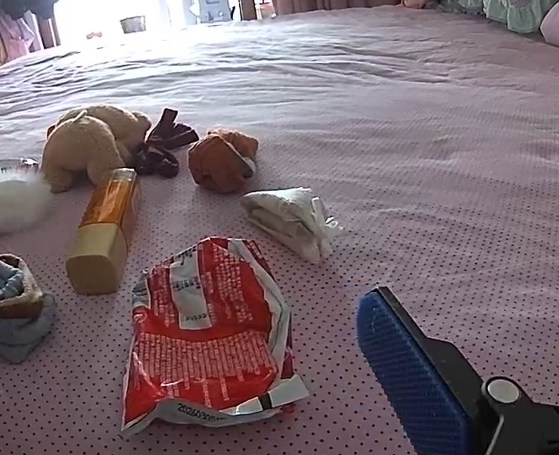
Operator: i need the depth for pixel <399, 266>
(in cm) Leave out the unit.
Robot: 27.3
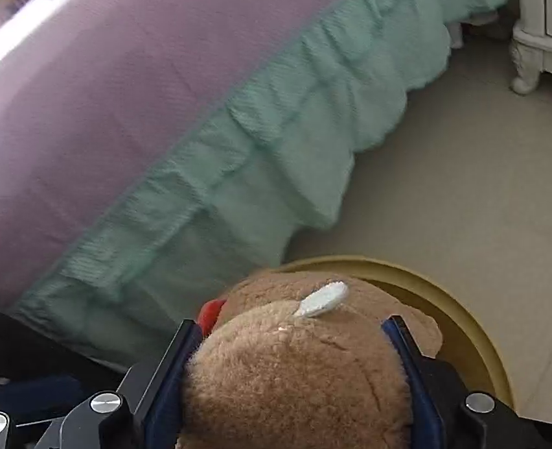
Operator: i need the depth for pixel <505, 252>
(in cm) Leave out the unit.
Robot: 52.5
